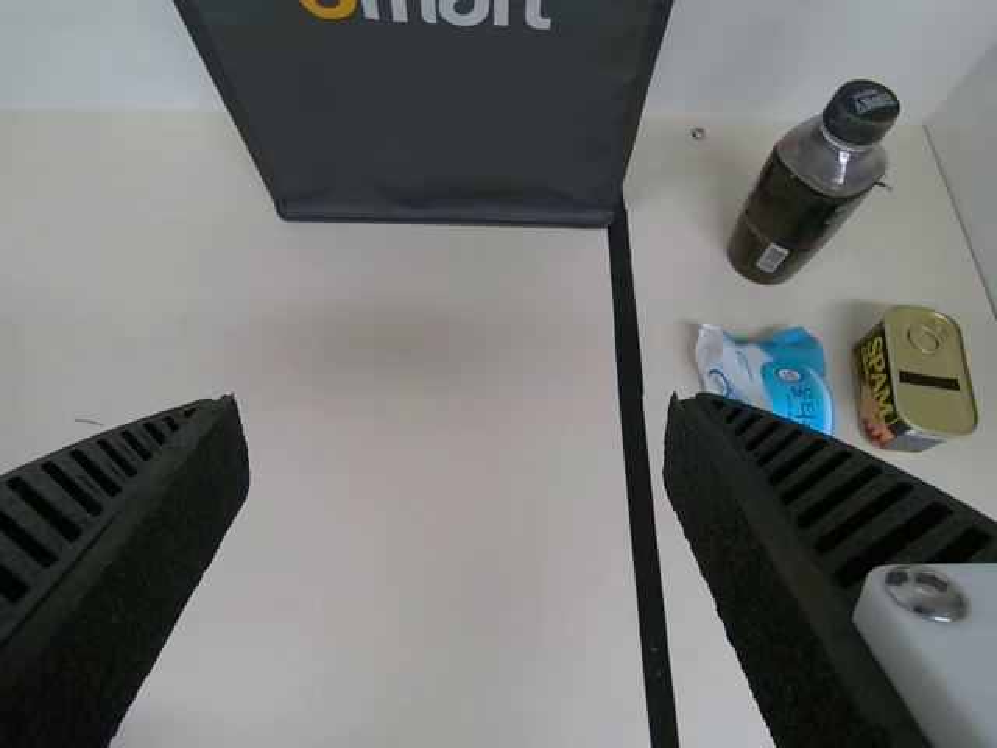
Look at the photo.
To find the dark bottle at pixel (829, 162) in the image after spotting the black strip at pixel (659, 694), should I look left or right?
Right
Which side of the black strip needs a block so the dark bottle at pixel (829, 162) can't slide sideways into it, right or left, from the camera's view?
Right
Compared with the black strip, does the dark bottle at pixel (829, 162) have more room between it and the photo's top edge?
No
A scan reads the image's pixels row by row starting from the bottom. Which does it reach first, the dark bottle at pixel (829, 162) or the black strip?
The black strip
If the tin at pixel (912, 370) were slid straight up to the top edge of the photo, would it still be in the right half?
Yes
